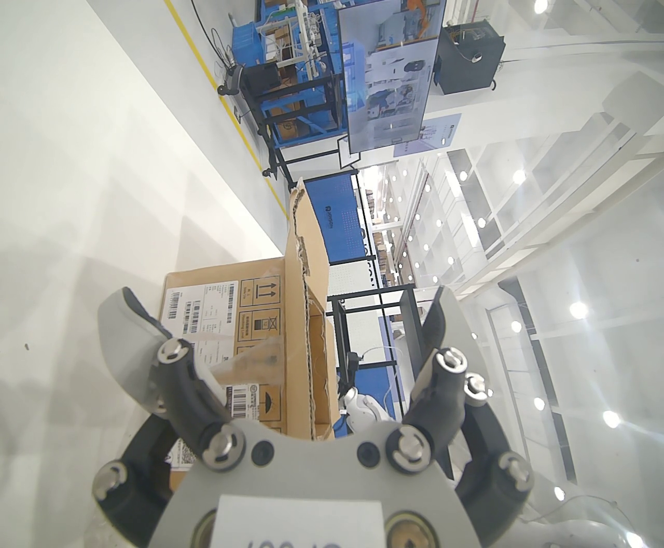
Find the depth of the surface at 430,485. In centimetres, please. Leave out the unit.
5.5

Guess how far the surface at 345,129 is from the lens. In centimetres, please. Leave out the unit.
288.9

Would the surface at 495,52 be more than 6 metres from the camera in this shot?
No.

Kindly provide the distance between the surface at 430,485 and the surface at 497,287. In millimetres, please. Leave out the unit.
6143

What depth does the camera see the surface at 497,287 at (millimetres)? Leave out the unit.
4980

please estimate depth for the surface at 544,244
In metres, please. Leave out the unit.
4.149

